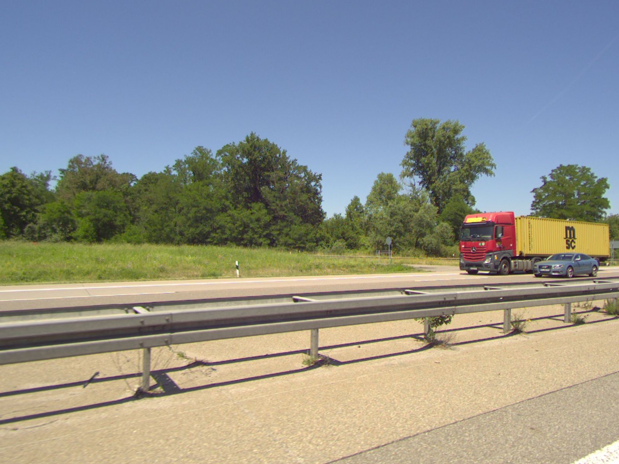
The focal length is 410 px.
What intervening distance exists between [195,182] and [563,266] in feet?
213

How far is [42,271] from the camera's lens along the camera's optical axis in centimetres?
2188

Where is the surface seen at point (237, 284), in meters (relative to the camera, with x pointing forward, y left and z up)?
(16.17, 2.87, -1.99)

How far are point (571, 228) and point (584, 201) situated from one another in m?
55.8

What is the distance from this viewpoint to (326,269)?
28.0 metres

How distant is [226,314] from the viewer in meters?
4.05

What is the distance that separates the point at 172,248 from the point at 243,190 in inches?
1769

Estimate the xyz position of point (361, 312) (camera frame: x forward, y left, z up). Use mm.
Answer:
(5021, -626, -942)

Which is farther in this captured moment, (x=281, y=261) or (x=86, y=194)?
(x=86, y=194)

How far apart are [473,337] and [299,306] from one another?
340 centimetres

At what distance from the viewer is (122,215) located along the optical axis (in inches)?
2960

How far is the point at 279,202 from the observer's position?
77.4m

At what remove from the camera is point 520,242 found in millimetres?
27827

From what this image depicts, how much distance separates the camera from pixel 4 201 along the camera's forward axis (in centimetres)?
7662

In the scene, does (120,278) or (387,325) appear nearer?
(387,325)

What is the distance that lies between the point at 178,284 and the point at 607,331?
13532 mm

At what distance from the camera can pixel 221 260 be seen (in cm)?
3001

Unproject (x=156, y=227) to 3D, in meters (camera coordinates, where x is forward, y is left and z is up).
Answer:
(74.99, 28.48, 0.80)

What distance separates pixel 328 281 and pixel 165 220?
212ft

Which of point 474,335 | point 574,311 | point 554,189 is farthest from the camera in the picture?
point 554,189

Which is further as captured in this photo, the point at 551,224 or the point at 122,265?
the point at 551,224

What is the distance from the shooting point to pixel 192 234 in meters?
76.1

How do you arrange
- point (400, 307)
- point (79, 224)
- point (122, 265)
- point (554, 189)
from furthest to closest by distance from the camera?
point (554, 189) > point (79, 224) > point (122, 265) > point (400, 307)
